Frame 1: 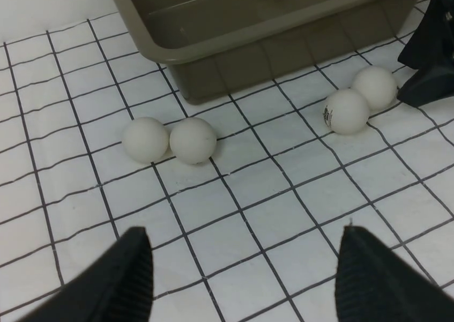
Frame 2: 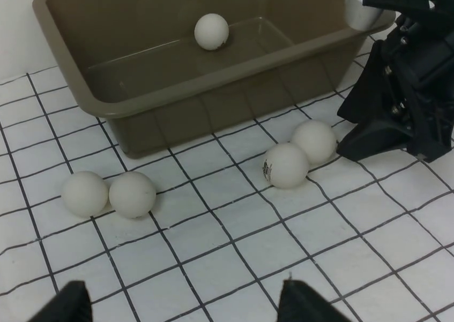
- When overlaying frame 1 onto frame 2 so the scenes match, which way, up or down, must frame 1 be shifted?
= down
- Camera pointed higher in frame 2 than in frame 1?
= yes
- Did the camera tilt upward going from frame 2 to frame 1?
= no
